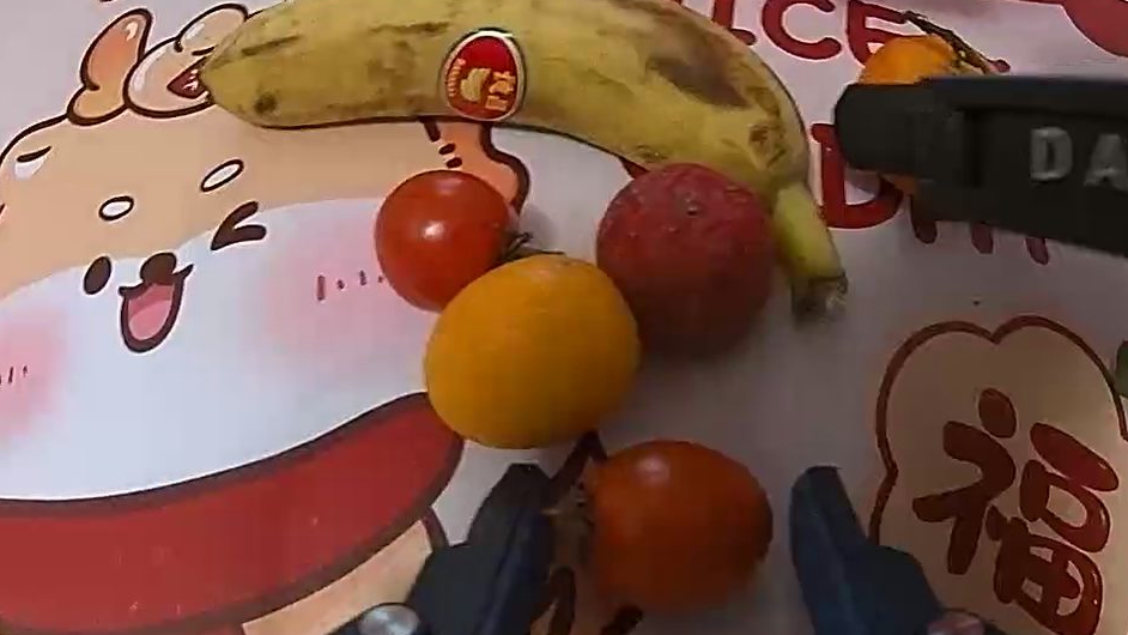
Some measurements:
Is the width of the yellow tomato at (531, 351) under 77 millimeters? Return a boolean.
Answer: True
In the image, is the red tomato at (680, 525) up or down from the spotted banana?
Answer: down
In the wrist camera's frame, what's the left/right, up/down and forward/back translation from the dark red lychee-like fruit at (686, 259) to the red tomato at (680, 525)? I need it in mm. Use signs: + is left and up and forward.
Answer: (1, -40, -19)
